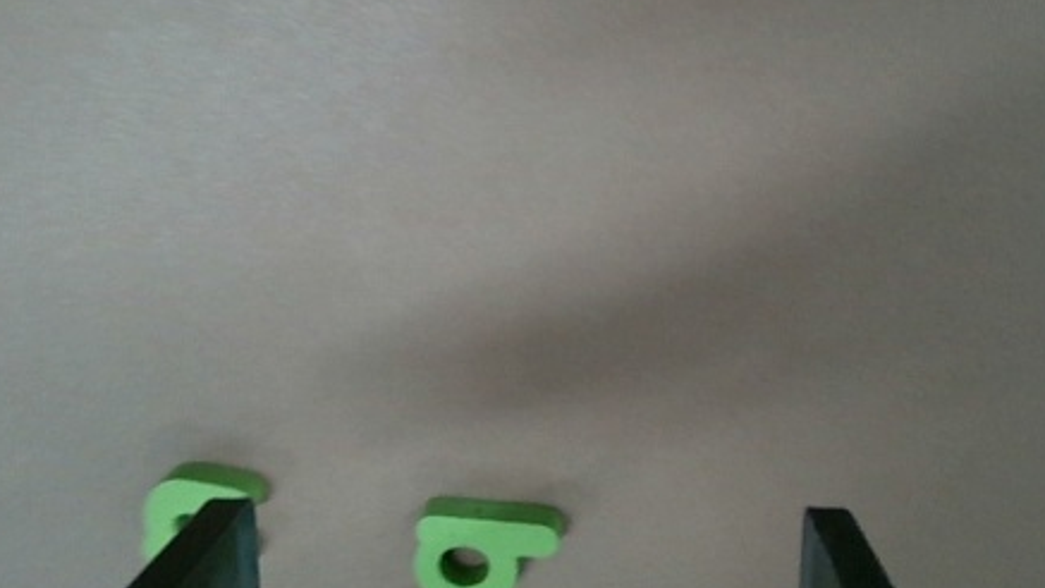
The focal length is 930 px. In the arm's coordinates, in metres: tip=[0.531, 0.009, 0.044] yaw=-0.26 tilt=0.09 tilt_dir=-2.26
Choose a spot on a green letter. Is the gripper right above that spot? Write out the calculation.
Green letter: at (479, 546)
Spot straight below the gripper: (552, 433)
Error right in the picture ≈ -0.017 m
Error up in the picture ≈ -0.024 m
Picture right, in the arm's axes = (cos(yaw), sin(yaw)) = (cos(-0.26), sin(-0.26)) = (0.966, -0.257)
Picture up, in the arm's axes = (-sin(yaw), cos(yaw)) = (0.257, 0.966)
Move = error right * picture right + error up * picture up = -0.017 * (0.966, -0.257) + (-0.024) * (0.257, 0.966) = (-0.023, -0.019) m
Target = tip + move = (0.531, 0.009) + (-0.023, -0.019) = (0.508, -0.010) m
Distance to move = sqrt((-0.023)^2 + (-0.019)^2) = 0.030 m
Lined up (within 0.02 m)? 0.030 >= 0.02, so no
